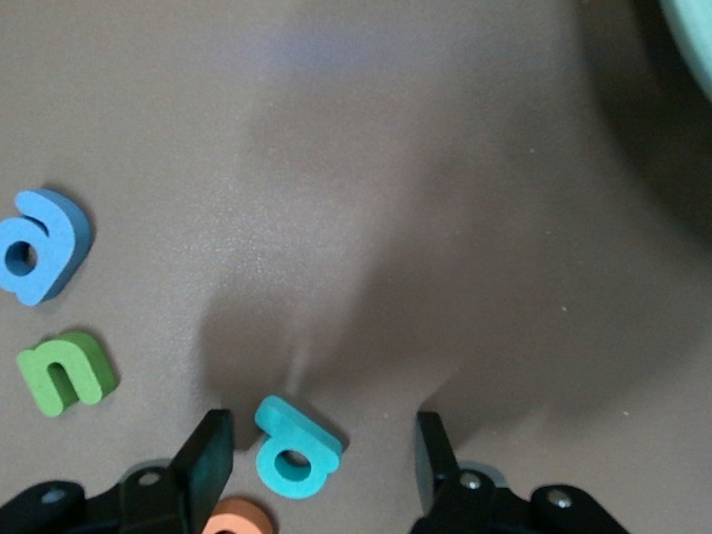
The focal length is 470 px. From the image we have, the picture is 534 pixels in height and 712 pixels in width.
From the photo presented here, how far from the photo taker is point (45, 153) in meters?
0.145

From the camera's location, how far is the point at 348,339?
15.0cm

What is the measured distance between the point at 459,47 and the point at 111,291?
0.430ft

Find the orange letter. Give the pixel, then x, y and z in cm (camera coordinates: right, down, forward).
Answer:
[236, 530], at (-4.0, 8.9, 15.8)

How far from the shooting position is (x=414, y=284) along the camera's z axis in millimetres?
145

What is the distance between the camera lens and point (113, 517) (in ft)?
0.348

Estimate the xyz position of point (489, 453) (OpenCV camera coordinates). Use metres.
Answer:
(0.044, 0.061, 0.154)

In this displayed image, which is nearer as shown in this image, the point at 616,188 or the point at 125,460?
the point at 616,188

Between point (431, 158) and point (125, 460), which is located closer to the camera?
point (431, 158)

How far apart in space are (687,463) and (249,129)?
0.568 feet

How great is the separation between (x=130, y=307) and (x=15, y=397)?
0.184 feet

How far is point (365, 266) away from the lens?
145 millimetres

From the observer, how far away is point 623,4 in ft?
0.406

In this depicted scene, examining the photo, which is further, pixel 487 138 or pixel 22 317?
pixel 22 317

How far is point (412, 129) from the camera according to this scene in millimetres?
136

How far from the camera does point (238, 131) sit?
0.140 meters

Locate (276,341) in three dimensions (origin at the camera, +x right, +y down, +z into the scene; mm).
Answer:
(-26, 24, 152)

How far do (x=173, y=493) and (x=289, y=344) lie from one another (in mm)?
55
